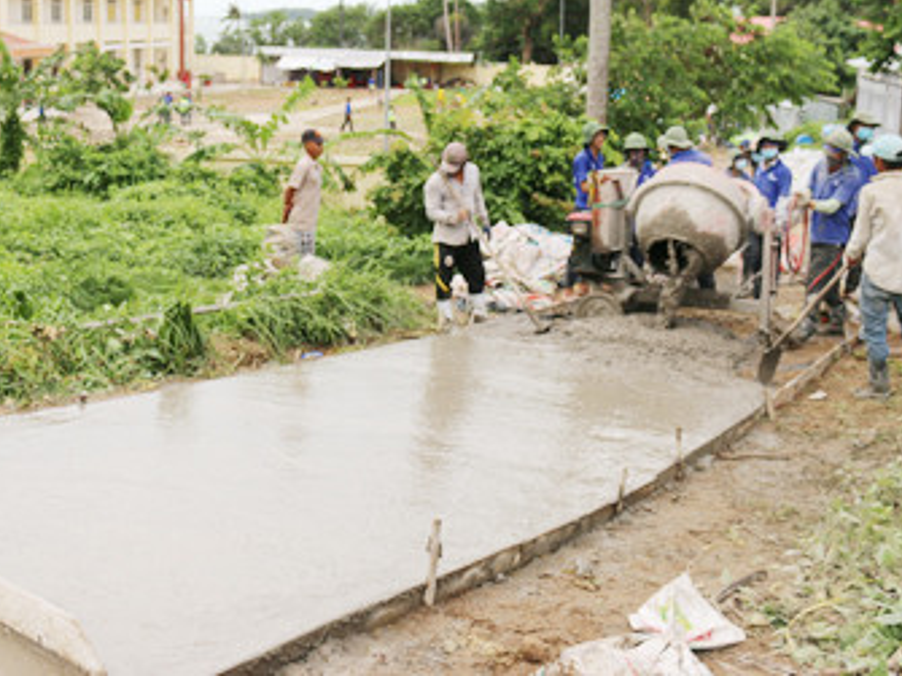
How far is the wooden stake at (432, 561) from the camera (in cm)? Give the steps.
Opposite edges: (436, 517), (429, 606)
Physical size ≈ 35.9 cm
Apparent size = √((436 - 429)² + (606 - 517)²) = 89 px
Focal length ≈ 1110 px
Depth = focal length · physical size / apparent size = 1110 · 35.9 / 89 = 447.7 cm
